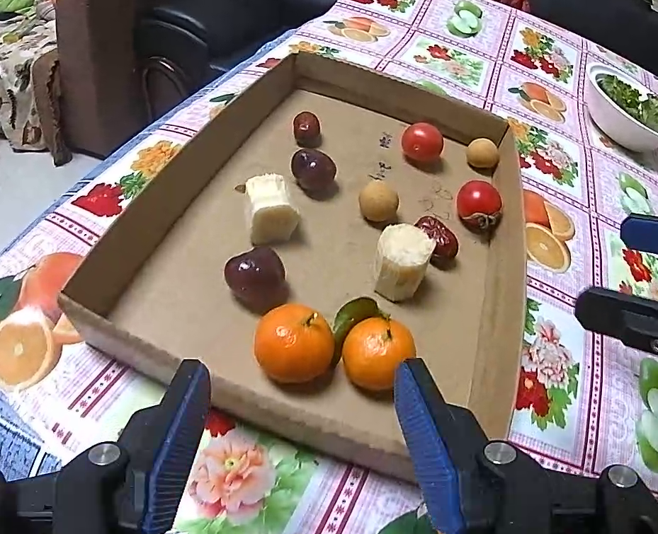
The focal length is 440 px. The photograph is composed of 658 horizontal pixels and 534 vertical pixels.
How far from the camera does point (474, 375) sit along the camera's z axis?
219 mm

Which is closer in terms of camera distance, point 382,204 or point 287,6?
point 382,204

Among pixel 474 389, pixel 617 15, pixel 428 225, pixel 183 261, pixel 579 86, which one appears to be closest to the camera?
pixel 474 389

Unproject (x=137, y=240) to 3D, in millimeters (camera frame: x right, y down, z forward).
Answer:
(-104, -14, 222)

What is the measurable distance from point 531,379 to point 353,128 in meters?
0.24

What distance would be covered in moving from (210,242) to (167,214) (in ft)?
0.10

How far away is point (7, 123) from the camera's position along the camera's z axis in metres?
1.35

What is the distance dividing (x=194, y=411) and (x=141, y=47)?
4.825ft

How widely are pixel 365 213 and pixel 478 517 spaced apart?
22.0 cm

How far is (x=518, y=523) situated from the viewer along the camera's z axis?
59mm

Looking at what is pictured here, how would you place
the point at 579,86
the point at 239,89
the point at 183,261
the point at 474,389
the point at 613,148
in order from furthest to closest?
the point at 579,86, the point at 613,148, the point at 239,89, the point at 183,261, the point at 474,389

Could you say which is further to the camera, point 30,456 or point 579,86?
point 579,86

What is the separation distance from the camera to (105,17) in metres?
1.03

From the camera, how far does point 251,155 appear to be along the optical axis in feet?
1.00

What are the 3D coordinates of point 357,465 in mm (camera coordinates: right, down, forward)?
(14, 89, 183)

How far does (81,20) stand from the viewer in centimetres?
98.9

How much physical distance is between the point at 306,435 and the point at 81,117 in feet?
5.01

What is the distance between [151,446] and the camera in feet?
0.26

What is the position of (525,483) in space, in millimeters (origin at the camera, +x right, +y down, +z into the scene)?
(37, 40, 68)

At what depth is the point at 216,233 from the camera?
0.25 m

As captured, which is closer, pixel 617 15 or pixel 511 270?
pixel 511 270

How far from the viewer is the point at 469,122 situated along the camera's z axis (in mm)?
351

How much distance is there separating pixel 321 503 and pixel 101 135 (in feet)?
4.93
